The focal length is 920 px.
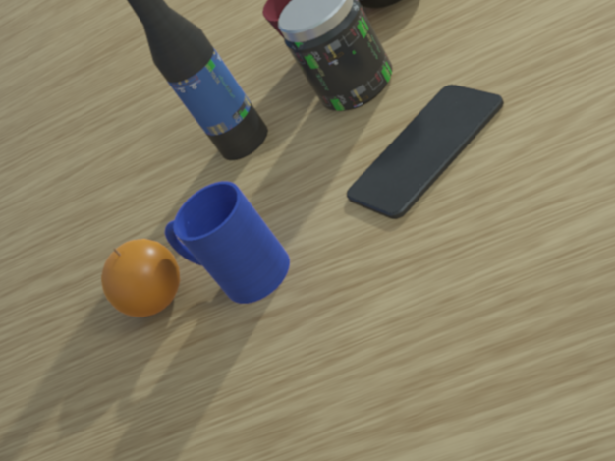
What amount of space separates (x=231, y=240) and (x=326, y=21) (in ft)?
0.820

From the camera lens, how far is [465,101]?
34.18 inches

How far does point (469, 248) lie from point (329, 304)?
0.127 m

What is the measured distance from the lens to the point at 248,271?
0.807m

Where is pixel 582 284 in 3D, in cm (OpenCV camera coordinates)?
(19.9, 3.9, 67.4)

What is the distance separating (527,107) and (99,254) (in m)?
0.482

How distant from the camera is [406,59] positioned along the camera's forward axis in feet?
3.208

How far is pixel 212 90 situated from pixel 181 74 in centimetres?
3.8

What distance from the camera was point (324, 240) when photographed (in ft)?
2.767

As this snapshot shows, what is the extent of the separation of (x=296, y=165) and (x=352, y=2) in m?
0.171

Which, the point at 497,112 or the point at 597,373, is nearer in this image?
the point at 597,373

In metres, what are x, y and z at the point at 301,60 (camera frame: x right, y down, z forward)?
(-0.007, -0.171, 0.928)

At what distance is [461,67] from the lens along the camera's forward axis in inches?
36.29

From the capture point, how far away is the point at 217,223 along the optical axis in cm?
84.9

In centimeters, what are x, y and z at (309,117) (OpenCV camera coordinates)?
(0.3, -12.2, 99.1)

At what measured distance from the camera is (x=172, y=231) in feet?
2.751

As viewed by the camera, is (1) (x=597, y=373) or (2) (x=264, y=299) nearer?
(1) (x=597, y=373)

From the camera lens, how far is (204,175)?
101.4cm

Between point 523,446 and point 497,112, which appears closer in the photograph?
point 523,446

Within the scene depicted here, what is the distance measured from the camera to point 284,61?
1098 mm

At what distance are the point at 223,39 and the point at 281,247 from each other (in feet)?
1.533
